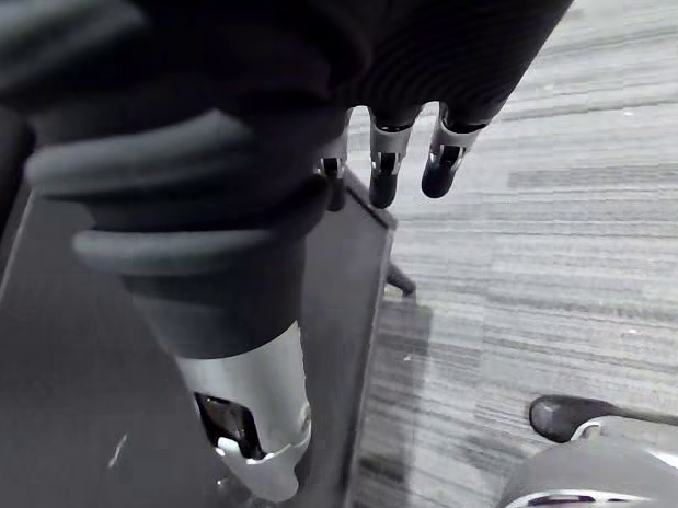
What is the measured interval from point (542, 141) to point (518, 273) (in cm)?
26.7

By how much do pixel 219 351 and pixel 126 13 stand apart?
49 millimetres

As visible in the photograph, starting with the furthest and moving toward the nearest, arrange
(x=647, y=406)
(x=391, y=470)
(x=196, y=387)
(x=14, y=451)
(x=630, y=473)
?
(x=391, y=470)
(x=647, y=406)
(x=630, y=473)
(x=14, y=451)
(x=196, y=387)

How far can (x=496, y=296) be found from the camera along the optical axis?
0.616m

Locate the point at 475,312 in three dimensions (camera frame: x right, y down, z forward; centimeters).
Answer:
(25.7, 11.0, 62.4)

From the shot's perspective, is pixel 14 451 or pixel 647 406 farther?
pixel 647 406

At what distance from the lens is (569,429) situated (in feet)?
1.625

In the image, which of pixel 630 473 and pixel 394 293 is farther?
pixel 394 293

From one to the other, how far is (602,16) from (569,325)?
625 mm

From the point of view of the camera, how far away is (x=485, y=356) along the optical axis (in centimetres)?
59.4

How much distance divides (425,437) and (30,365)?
622mm

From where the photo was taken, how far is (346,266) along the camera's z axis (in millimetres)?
368

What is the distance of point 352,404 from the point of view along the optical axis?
0.390m

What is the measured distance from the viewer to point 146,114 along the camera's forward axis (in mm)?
43

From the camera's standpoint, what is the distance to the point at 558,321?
0.561 m

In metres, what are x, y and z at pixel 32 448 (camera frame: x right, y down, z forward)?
(-0.129, 0.081, 0.131)

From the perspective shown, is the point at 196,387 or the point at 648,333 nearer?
the point at 196,387

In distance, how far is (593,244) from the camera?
57.2 centimetres

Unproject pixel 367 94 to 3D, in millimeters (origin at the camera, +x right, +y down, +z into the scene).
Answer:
(6, -32, 69)

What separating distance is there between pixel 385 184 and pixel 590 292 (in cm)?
55.8

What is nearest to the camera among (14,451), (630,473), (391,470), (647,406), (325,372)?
(14,451)

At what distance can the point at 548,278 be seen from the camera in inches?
23.11

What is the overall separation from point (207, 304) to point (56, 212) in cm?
13.8
